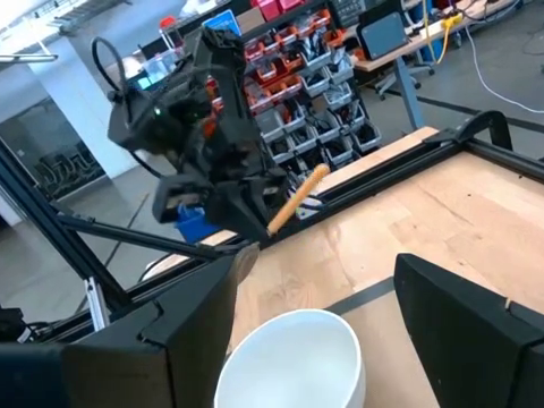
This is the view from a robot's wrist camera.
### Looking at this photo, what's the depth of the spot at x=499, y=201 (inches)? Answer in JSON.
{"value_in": 20.1}

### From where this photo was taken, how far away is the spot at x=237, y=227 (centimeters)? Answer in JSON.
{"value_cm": 41.0}

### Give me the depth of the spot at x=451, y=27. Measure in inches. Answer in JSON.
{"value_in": 79.8}

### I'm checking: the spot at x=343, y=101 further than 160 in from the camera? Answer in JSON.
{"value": false}

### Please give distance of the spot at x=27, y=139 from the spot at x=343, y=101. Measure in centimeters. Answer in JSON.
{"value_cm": 476.1}

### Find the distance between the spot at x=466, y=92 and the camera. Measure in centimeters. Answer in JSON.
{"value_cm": 313.5}

